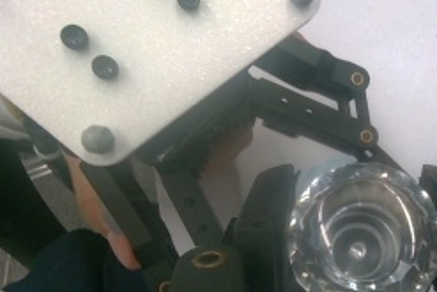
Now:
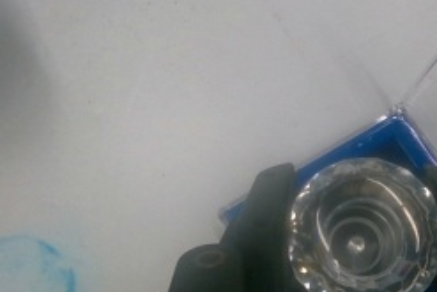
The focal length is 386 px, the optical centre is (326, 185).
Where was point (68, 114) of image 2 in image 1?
[369, 94]
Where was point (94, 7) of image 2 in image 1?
[382, 39]
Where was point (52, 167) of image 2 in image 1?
hidden
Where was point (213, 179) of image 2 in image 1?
out of view
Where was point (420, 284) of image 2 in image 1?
on the gripper
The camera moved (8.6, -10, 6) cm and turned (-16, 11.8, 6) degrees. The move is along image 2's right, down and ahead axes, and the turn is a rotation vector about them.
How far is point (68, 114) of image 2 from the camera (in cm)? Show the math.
In image 1: (369, 94)
Lens distortion: small
Without the rotation = (369, 94) rotated by (16, -11.8, -6) degrees = (272, -32)
Disparity in x = 272 − 68 = 204 px
Pixels from centre = 272 − 326 = -54 px
Depth = (focal length × move right − pixels from centre × move ahead) ÷ disparity = (386 × 8.6 − (-54) × 6) ÷ 204 = (3319.6 − (-324)) ÷ 204 = 3643.6 ÷ 204 = 17.9 cm
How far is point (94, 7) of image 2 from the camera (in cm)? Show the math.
In image 1: (382, 39)
Lens distortion: small
Without the rotation = (382, 39) rotated by (16, -11.8, -6) degrees = (280, -104)
Disparity in x = 280 − 94 = 186 px
Pixels from centre = 280 − 326 = -46 px
Depth = (focal length × move right − pixels from centre × move ahead) ÷ disparity = (386 × 8.6 − (-46) × 6) ÷ 186 = (3319.6 − (-276)) ÷ 186 = 3595.6 ÷ 186 = 19.3 cm
